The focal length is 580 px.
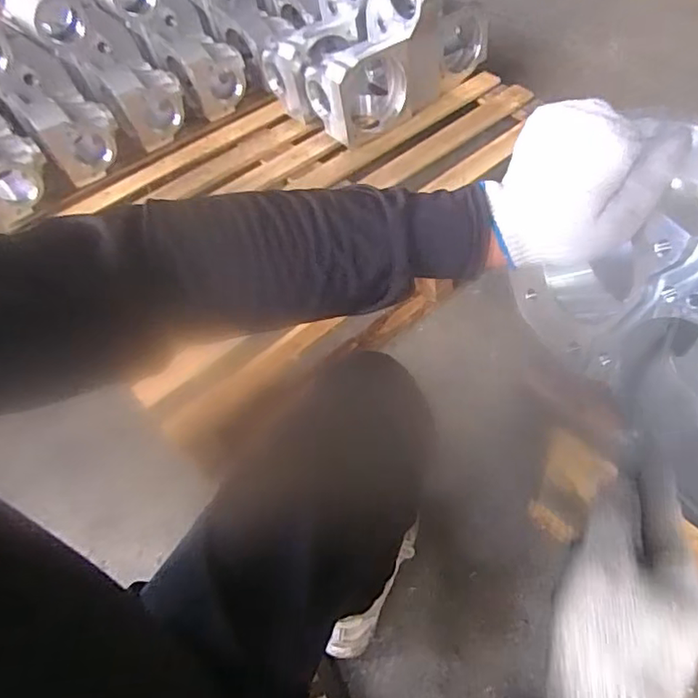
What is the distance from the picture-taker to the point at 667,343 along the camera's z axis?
1.281 ft

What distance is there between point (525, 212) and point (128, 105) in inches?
46.01

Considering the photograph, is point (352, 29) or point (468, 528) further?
point (352, 29)

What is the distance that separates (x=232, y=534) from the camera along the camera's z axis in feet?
3.090

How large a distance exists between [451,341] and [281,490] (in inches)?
16.61

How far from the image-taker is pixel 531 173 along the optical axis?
14.19 inches

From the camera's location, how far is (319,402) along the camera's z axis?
1018 millimetres

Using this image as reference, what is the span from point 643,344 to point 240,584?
729mm

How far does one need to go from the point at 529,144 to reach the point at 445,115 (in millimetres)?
1061

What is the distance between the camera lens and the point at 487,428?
102.8 cm

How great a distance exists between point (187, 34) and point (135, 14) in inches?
4.06

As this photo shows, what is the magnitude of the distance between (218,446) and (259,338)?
0.624 feet

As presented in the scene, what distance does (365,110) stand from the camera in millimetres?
1341

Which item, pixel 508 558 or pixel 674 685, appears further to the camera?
pixel 508 558

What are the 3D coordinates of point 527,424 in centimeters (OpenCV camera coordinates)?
(32.5, 13.7, 100.1)

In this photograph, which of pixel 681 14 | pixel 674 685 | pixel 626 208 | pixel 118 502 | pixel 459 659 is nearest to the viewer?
pixel 674 685

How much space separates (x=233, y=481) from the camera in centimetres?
97.1

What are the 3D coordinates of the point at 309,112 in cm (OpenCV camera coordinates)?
(-8.2, -53.9, 134.7)

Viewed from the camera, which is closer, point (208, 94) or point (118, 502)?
point (118, 502)

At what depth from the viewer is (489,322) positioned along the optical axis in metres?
1.088

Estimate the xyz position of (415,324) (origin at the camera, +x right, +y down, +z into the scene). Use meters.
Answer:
(0.140, -0.048, 1.145)

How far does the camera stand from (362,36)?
1.245 meters

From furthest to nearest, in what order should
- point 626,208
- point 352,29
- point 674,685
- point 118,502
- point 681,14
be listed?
point 681,14 > point 352,29 > point 118,502 > point 626,208 > point 674,685
